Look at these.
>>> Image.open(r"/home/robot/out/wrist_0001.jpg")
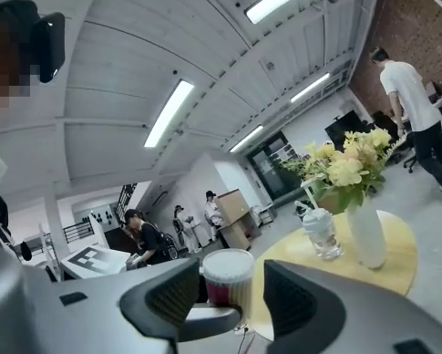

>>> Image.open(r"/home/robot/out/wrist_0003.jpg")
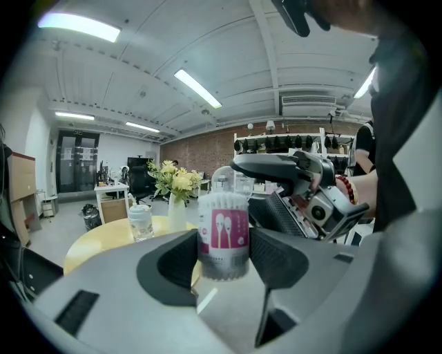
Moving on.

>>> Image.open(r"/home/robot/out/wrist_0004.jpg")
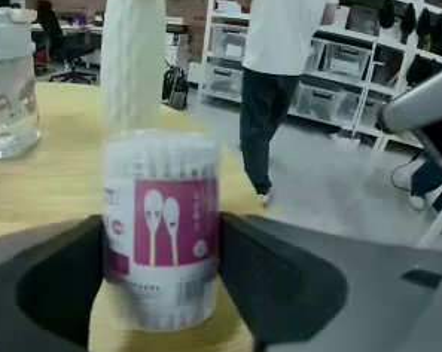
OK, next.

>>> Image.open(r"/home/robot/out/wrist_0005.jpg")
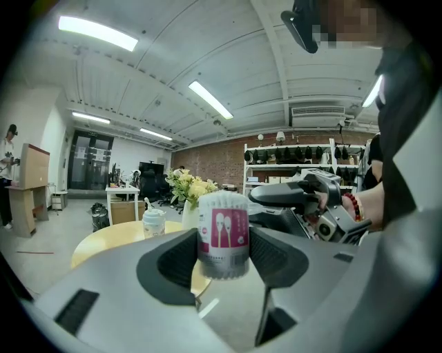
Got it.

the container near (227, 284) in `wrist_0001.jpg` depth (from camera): 0.1 meters
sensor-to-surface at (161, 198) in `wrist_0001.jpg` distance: 5.0 meters
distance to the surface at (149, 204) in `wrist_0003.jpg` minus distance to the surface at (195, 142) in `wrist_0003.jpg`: -1.0 meters
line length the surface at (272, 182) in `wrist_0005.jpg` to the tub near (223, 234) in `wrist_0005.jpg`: 2.4 meters
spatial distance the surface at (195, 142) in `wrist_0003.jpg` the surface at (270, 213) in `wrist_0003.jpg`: 4.1 meters
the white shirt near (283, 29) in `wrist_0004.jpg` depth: 0.9 meters
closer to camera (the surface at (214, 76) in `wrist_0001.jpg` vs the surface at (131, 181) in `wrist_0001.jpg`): the surface at (214, 76) in `wrist_0001.jpg`
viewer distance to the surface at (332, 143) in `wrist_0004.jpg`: 2.2 meters
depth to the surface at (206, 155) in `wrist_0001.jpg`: 4.0 meters
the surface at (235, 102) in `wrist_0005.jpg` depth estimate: 2.1 meters
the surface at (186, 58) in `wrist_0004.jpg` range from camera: 2.6 meters
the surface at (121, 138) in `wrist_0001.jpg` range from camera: 2.1 meters
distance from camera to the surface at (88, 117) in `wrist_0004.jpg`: 0.3 meters
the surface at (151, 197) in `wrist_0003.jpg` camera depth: 3.3 meters
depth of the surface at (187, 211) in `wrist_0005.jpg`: 0.4 meters
